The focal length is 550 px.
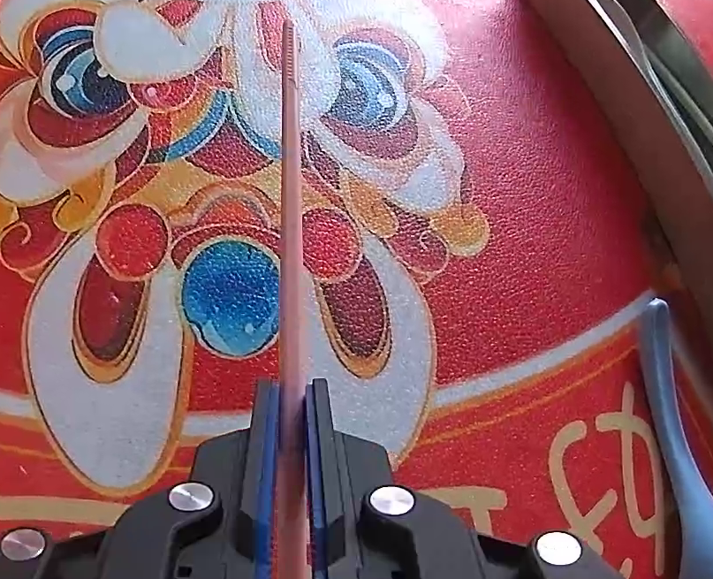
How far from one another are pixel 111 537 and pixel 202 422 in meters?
0.083

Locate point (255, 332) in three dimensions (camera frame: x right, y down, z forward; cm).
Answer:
(-3.1, 1.3, 16.5)

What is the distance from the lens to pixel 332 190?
194 millimetres

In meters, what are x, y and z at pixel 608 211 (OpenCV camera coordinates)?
(0.121, -0.035, 0.238)

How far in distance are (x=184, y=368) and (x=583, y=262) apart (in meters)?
0.166

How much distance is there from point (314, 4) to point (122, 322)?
173 mm

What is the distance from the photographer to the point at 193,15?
0.208 meters

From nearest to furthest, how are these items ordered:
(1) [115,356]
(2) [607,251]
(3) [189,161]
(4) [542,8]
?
1. (1) [115,356]
2. (3) [189,161]
3. (2) [607,251]
4. (4) [542,8]

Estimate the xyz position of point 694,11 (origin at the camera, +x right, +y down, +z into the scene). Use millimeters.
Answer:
(345, -262, 411)

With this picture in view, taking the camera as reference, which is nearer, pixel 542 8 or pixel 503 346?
pixel 503 346

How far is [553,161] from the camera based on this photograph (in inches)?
9.38

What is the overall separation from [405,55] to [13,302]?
0.639ft

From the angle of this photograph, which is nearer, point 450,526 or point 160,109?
point 450,526

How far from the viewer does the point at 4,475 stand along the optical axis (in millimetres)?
124

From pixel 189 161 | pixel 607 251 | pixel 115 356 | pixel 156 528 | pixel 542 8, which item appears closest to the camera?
pixel 156 528

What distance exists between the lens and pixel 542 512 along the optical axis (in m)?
0.172

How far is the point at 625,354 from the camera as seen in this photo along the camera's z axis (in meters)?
0.209

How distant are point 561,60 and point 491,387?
20.0cm

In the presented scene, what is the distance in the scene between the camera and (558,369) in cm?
19.5

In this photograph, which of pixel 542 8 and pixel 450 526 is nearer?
pixel 450 526

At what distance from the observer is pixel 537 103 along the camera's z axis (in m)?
0.252

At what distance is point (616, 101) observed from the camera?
253 mm

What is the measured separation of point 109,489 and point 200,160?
114 millimetres
